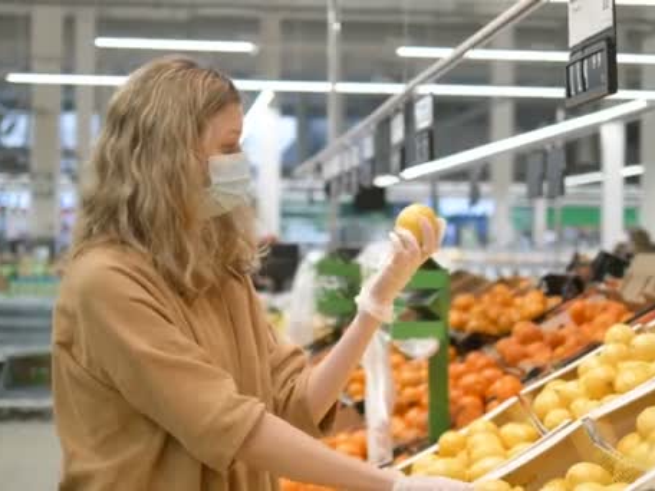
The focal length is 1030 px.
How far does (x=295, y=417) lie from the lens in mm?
2139

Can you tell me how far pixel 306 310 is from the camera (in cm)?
575

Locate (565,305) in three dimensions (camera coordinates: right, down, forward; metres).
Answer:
(1.12, 0.28, 4.88)

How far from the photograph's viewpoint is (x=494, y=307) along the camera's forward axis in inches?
202

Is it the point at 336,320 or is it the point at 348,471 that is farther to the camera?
the point at 336,320

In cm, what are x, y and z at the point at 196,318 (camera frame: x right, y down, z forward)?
(-24, 13, 191)

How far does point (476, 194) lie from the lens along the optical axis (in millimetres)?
11580

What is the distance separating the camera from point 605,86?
267 centimetres

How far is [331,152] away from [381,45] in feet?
13.2

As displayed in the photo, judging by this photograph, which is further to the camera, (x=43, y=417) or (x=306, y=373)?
(x=43, y=417)

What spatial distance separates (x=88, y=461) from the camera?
1799 millimetres

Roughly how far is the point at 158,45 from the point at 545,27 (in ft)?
11.2

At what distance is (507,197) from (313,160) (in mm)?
9433

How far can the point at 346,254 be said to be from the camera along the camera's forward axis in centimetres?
635

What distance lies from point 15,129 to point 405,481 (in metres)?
7.49

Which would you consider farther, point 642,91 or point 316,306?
point 642,91

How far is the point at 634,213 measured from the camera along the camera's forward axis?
2471cm

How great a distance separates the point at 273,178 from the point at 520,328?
1006cm

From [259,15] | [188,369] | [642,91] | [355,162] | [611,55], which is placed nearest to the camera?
[188,369]

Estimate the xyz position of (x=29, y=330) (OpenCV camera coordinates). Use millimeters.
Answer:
(-1996, 572, 6943)

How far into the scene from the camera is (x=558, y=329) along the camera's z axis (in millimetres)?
4464

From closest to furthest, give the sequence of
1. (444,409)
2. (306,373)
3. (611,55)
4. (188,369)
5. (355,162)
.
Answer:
(188,369) < (306,373) < (611,55) < (444,409) < (355,162)

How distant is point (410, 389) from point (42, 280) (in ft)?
13.2
